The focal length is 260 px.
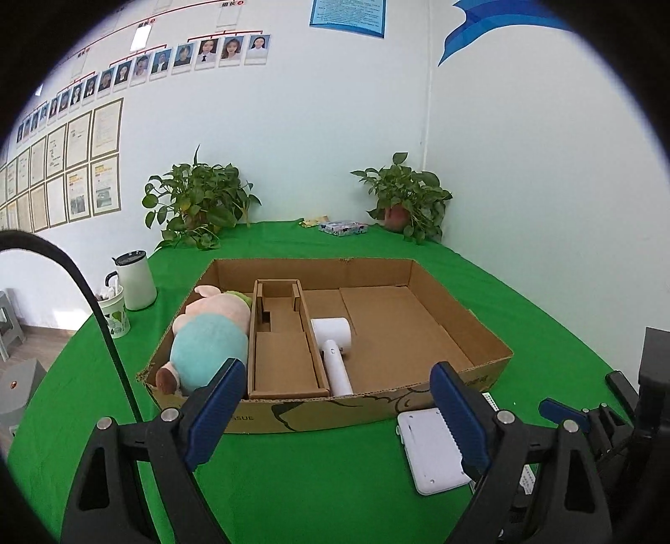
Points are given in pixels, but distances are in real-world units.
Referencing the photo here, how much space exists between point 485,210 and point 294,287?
778 mm

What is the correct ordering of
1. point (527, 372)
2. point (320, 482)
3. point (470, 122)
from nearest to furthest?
point (320, 482)
point (527, 372)
point (470, 122)

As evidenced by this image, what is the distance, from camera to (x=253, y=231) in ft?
3.44

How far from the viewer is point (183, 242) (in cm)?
85.4

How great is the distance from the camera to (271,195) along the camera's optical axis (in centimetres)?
114.2

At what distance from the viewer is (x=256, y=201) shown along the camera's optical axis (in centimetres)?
113.7

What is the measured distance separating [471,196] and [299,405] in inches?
38.84

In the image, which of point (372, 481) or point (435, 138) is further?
point (435, 138)

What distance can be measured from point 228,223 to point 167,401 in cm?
85.3

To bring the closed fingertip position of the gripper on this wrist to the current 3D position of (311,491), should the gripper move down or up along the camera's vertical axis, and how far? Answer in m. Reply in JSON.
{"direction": "down", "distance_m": 0.167}

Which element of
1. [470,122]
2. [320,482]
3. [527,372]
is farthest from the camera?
[470,122]

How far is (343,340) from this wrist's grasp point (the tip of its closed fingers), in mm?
238

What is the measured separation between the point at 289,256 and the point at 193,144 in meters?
0.79

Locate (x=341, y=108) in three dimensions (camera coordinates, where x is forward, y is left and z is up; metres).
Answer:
(0.999, -0.028, 0.860)

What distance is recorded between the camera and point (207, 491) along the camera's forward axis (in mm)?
175

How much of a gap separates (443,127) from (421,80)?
1.123 ft

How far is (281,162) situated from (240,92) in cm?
42.4

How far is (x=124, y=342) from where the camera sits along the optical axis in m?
0.34

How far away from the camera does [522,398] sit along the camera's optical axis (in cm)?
31.5

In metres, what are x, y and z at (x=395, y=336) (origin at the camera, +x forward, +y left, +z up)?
(0.443, -0.105, -0.083)

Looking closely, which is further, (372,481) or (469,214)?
(469,214)

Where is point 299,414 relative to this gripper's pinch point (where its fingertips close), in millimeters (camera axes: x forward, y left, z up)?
(111, 38, -95)

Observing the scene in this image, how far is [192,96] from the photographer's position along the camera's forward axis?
31.97 inches

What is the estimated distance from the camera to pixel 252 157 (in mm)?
1035

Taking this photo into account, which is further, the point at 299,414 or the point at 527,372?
the point at 527,372

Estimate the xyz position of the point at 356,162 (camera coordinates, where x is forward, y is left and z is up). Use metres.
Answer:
(1.144, -0.100, 0.618)

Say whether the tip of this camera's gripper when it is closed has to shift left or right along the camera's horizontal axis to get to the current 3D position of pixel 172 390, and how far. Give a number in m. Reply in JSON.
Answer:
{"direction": "left", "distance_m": 0.161}
